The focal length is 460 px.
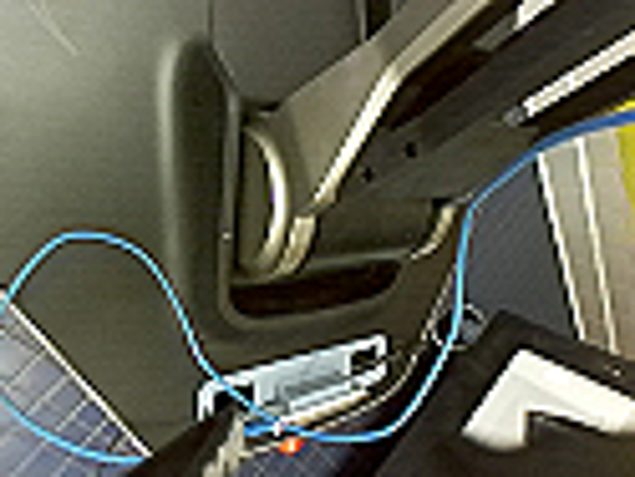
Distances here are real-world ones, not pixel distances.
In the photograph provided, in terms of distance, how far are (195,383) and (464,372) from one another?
750mm

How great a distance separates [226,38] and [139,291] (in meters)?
0.22

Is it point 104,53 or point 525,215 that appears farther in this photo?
point 525,215

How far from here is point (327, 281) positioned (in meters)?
0.47

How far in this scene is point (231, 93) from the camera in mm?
315

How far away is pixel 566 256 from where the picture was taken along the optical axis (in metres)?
1.53

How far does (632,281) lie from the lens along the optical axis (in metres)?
1.41

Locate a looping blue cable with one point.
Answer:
(104, 241)

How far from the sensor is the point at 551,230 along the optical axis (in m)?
1.44

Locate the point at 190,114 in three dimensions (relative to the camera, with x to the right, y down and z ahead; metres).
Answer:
(-0.092, -0.090, 0.328)

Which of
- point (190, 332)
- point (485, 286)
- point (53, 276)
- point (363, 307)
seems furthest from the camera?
point (485, 286)

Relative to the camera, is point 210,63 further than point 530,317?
No

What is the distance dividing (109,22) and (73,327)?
0.21m

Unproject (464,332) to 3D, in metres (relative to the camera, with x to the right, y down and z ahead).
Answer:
(0.349, 0.224, 1.096)

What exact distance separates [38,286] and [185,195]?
11.7 cm

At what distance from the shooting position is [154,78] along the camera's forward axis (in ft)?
1.06

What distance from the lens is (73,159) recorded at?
11.64 inches

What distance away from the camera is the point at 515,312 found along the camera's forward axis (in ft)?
4.71
